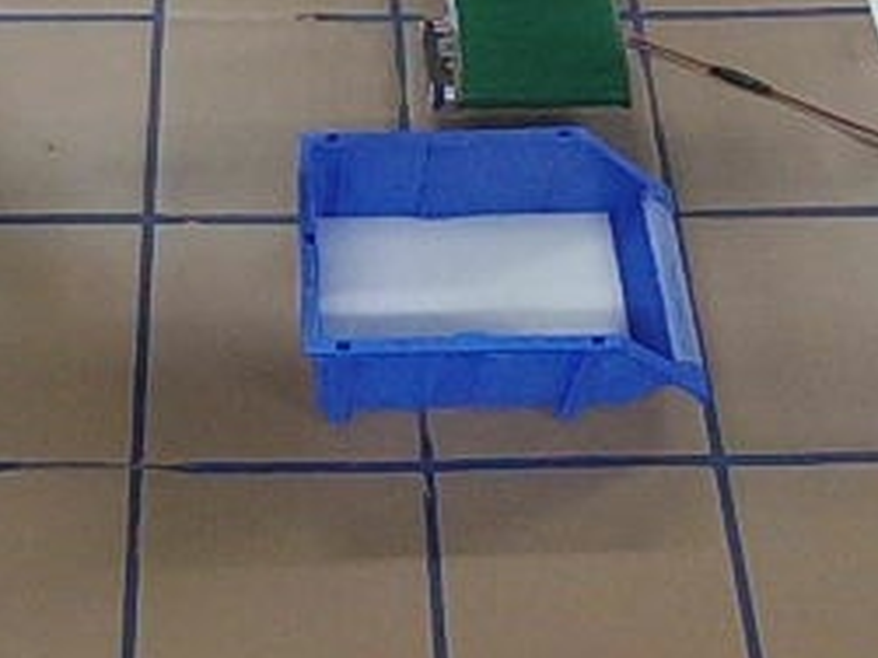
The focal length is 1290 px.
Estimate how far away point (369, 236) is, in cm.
113.3
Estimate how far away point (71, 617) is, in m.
1.002
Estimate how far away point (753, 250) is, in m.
1.154
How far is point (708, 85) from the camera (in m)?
1.249
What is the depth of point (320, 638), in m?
0.995
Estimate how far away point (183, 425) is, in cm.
108.1
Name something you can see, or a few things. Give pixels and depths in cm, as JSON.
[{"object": "white foam pad right bin", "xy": [411, 274], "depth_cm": 111.6}]
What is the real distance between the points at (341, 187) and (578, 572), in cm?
37.1
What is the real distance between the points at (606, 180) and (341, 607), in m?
0.425
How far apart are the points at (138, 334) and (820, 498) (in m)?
0.578
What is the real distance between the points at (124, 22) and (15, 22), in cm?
10.9
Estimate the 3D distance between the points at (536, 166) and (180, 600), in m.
0.461
